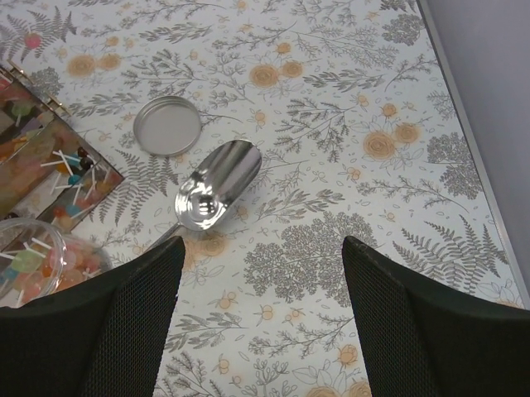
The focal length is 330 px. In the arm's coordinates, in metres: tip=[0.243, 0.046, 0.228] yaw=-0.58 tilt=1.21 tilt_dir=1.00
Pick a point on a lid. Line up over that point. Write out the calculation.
Lid: pixel (166, 128)
Going straight down, the gripper lands at: (270, 286)
Offset right in the picture ≈ -0.134 m
Offset up in the picture ≈ 0.200 m
Picture right, in the arm's axes = (cos(yaw), sin(yaw)) = (cos(-0.58), sin(-0.58)) = (0.836, -0.548)
Picture up, in the arm's axes = (-sin(yaw), cos(yaw)) = (0.548, 0.836)
Move = offset right × picture right + offset up × picture up = -0.134 × (0.836, -0.548) + 0.200 × (0.548, 0.836) = (-0.002, 0.241) m
New position = tip + move = (0.243, 0.046) + (-0.002, 0.241) = (0.241, 0.287) m
Distance to move = √((-0.002)² + 0.241²) = 0.241 m
Lined up already (within 0.02 m)? 0.241 ≥ 0.02, so no
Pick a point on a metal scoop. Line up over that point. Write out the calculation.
Metal scoop: pixel (204, 198)
Going straight down, the gripper lands at: (270, 286)
Offset right in the picture ≈ -0.070 m
Offset up in the picture ≈ 0.092 m
Picture right, in the arm's axes = (cos(yaw), sin(yaw)) = (cos(-0.58), sin(-0.58)) = (0.836, -0.548)
Picture up, in the arm's axes = (-sin(yaw), cos(yaw)) = (0.548, 0.836)
Move = offset right × picture right + offset up × picture up = -0.070 × (0.836, -0.548) + 0.092 × (0.548, 0.836) = (-0.008, 0.115) m
New position = tip + move = (0.243, 0.046) + (-0.008, 0.115) = (0.235, 0.161) m
Distance to move = √((-0.008)² + 0.115²) = 0.115 m
Lined up already (within 0.02 m)? 0.115 ≥ 0.02, so no
